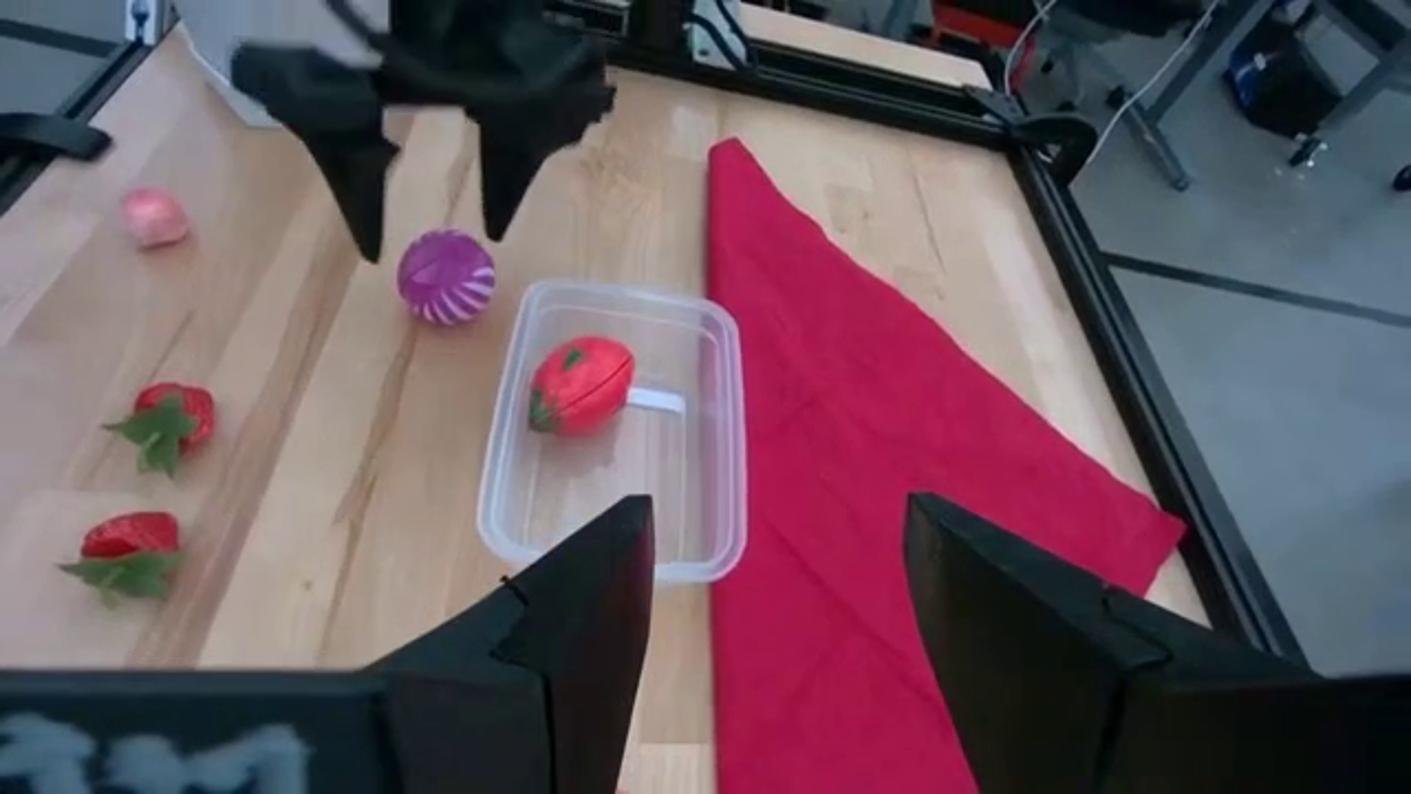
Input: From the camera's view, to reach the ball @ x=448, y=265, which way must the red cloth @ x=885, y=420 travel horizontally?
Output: Left.
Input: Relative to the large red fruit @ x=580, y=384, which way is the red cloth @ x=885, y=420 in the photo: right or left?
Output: Right.
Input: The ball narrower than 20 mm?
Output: No.
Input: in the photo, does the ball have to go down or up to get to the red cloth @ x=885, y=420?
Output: Down.
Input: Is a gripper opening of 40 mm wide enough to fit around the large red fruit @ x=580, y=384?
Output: No.
